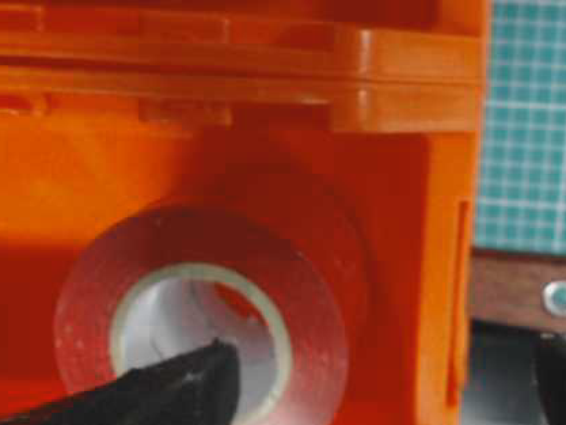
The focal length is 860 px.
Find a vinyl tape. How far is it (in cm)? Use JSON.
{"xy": [141, 299], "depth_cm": 17.7}
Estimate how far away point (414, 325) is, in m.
0.224
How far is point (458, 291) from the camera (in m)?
0.222
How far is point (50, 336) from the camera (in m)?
0.265
